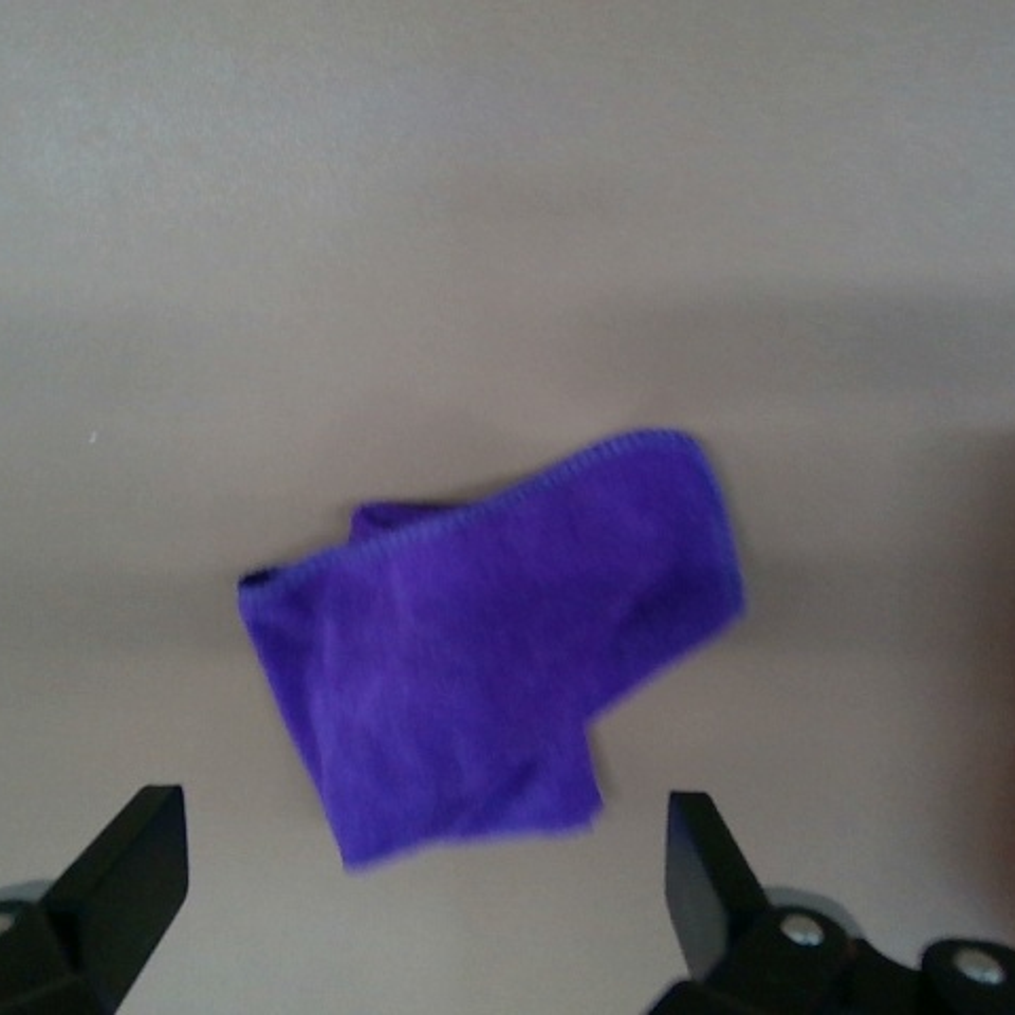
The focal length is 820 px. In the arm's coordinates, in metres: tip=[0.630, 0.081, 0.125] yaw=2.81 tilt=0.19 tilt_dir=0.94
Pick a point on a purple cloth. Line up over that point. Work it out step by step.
Purple cloth: at (445, 654)
Going straight down, the gripper lands at: (469, 608)
Error right in the picture ≈ -0.007 m
Error up in the picture ≈ -0.015 m
Picture right, in the arm's axes = (cos(yaw), sin(yaw)) = (cos(2.81), sin(2.81)) = (-0.946, 0.326)
Picture up, in the arm's axes = (-sin(yaw), cos(yaw)) = (-0.326, -0.946)
Move = error right × picture right + error up × picture up = -0.007 × (-0.946, 0.326) + (-0.015) × (-0.326, -0.946) = (0.012, 0.012) m
Target = tip + move = (0.630, 0.081) + (0.012, 0.012) = (0.642, 0.093) m
Distance to move = √(0.012² + 0.012²) = 0.017 m
Lined up already (within 0.02 m)? 0.017 < 0.02, so yes
